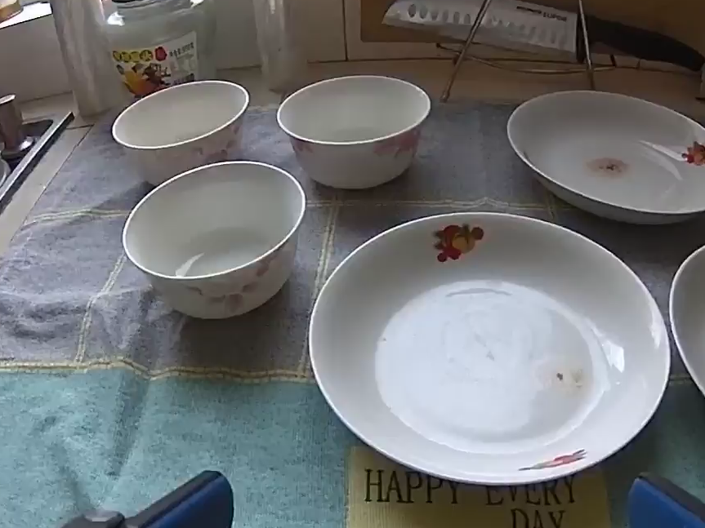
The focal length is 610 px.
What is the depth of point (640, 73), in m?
0.604
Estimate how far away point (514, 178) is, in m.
0.446
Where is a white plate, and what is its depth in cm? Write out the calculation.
Location: (481, 347)
Endpoints: (309, 329), (668, 367)
Apparent size = sqrt((668 - 309)^2 + (367 - 329)^2) = 361 px
True size ≈ 17.9 cm
Depth = focal length * true size / apparent size = 610 * 17.9 / 361 = 30.2 cm
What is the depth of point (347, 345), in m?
0.310
